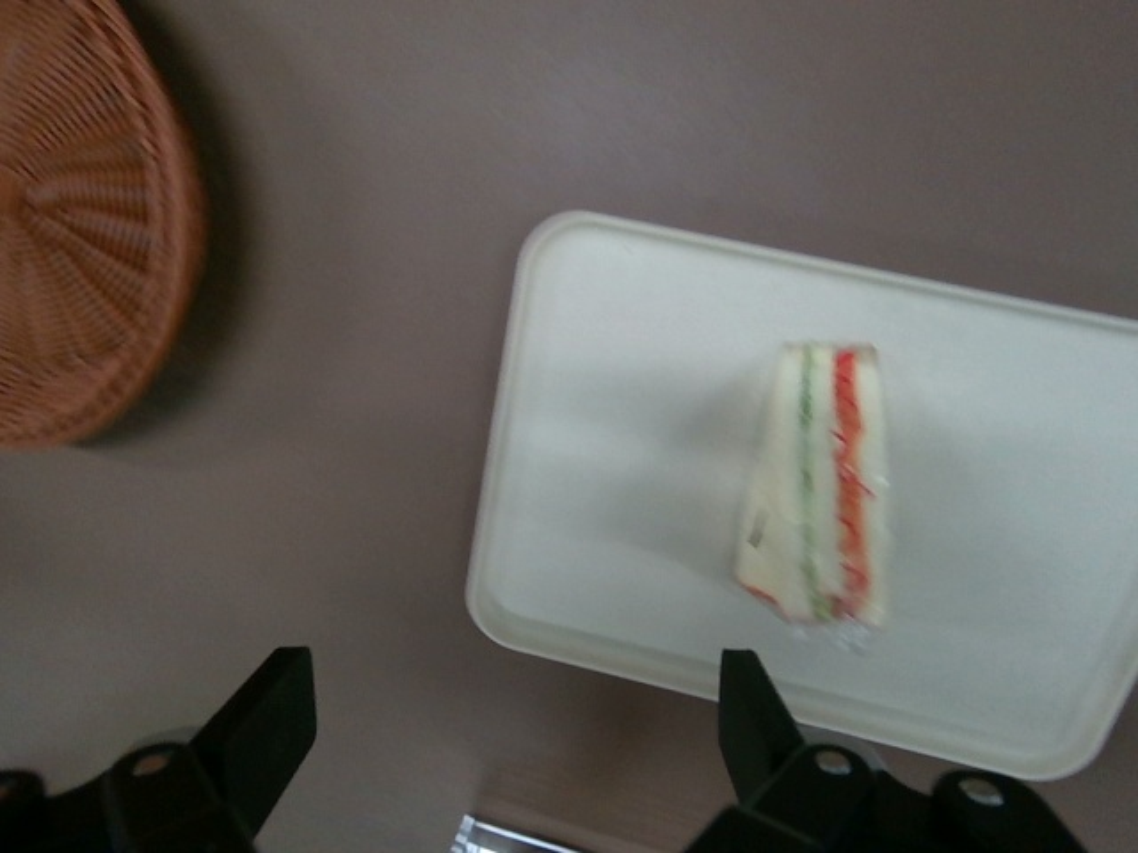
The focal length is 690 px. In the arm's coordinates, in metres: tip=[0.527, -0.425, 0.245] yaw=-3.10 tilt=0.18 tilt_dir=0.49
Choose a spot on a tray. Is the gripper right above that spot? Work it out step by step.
Tray: pixel (623, 409)
Where the gripper would land: (618, 425)
Gap right in the picture ≈ 0.003 m
Gap up in the picture ≈ 0.009 m
Picture right, in the arm's axes = (cos(yaw), sin(yaw)) = (cos(-3.10), sin(-3.10)) = (-0.999, -0.042)
Picture up, in the arm's axes = (-sin(yaw), cos(yaw)) = (0.042, -0.999)
Move = gap right * picture right + gap up * picture up = 0.003 * (-0.999, -0.042) + 0.009 * (0.042, -0.999) = (-0.003, -0.009) m
New position = tip + move = (0.527, -0.425) + (-0.003, -0.009) = (0.524, -0.434) m
Distance to move = sqrt((-0.003)^2 + (-0.009)^2) = 0.009 m
Lined up (within 0.02 m)? 0.009 < 0.02, so yes
